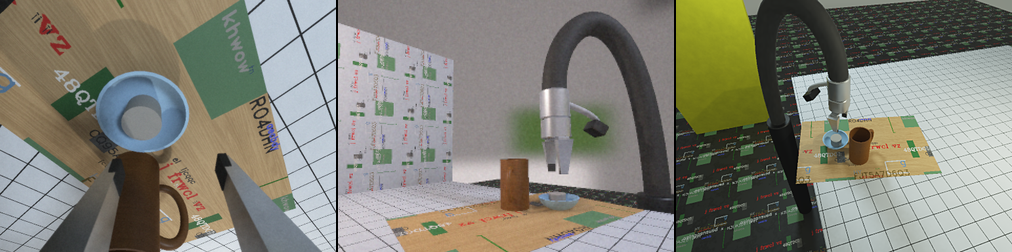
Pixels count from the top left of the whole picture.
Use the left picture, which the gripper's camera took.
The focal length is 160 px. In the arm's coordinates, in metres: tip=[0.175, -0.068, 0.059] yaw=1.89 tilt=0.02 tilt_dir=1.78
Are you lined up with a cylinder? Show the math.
Cylinder: pixel (142, 117)
Where the gripper would land: (165, 114)
Error right in the picture: about -0.023 m
Error up in the picture: about 0.014 m
Picture right, in the arm's axes = (cos(yaw), sin(yaw)) = (cos(1.89), sin(1.89)) = (-0.314, 0.949)
Picture up, in the arm's axes = (-sin(yaw), cos(yaw)) = (-0.949, -0.314)
Move = error right * picture right + error up * picture up = -0.023 * (-0.314, 0.949) + 0.014 * (-0.949, -0.314) = (-0.006, -0.026) m
Target = tip + move = (0.175, -0.068) + (-0.006, -0.026) = (0.169, -0.094) m
Distance to move = sqrt((-0.006)^2 + (-0.026)^2) = 0.027 m
Lined up (within 0.02 m)? 0.027 >= 0.02, so no
